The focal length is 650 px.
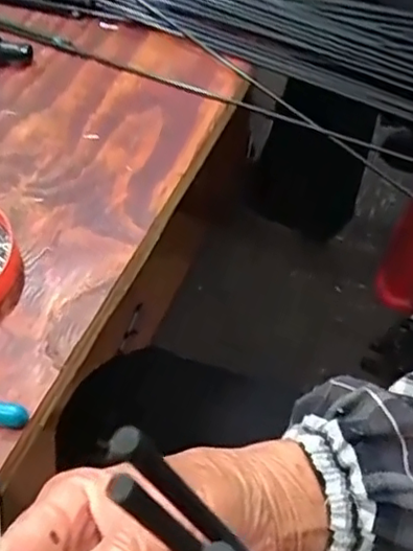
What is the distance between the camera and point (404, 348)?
1110 millimetres

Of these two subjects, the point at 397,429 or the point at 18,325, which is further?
the point at 18,325

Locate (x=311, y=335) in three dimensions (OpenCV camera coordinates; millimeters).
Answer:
(211, 121, 1303)

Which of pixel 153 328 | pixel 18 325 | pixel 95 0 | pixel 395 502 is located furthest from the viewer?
pixel 153 328

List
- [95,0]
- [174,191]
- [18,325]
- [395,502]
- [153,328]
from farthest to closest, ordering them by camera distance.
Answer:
1. [153,328]
2. [95,0]
3. [174,191]
4. [18,325]
5. [395,502]

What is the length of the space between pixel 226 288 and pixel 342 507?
1.076 m

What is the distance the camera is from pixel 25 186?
395 millimetres

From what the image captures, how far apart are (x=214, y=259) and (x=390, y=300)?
1.183 feet

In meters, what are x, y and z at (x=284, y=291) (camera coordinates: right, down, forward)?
(0.161, 0.033, 1.327)

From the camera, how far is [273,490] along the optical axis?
263mm

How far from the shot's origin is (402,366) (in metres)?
1.097

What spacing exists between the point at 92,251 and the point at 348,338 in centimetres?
99.3

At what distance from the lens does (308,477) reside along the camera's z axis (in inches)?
10.64

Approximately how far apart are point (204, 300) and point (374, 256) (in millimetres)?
382

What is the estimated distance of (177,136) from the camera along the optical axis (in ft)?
1.360

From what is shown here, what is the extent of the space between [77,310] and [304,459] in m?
0.139

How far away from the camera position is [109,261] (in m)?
0.358

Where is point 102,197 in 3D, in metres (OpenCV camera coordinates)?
(-0.061, -0.046, 0.389)

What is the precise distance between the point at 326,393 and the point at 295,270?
105.2 centimetres

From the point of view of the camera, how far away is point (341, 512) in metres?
0.266

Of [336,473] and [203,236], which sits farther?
[203,236]

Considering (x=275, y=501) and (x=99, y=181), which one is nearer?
(x=275, y=501)

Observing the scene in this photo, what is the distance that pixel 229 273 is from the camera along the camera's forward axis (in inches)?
52.65
